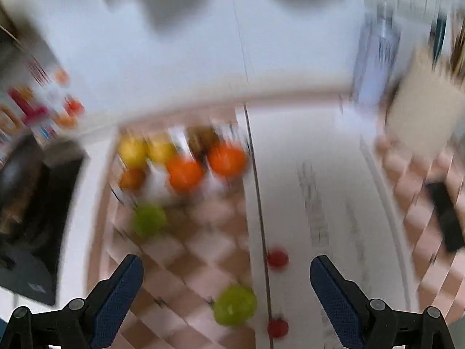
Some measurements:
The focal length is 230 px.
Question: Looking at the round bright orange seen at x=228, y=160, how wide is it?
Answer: 6 cm

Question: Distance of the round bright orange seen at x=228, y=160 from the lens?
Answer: 34 cm

